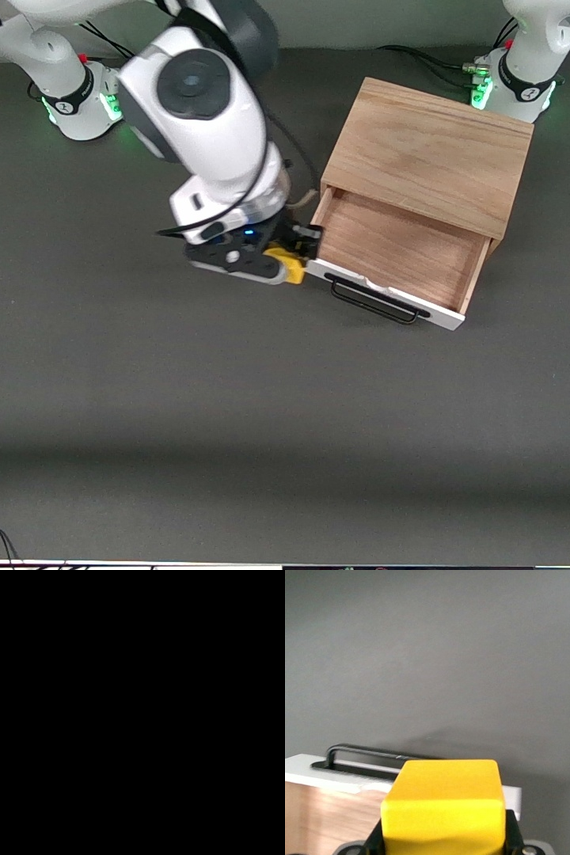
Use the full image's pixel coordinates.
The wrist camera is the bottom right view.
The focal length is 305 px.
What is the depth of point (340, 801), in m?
0.423
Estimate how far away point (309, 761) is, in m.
0.417
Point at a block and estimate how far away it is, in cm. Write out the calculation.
Position in the image: (443, 829)
Edge pixels: (382, 832), (505, 832)
Apparent size = 505 - 382 = 123 px
Physical size ≈ 5.0 cm
Depth = focal length * physical size / apparent size = 305 * 5.0 / 123 = 12.4 cm
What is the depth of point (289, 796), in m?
0.414
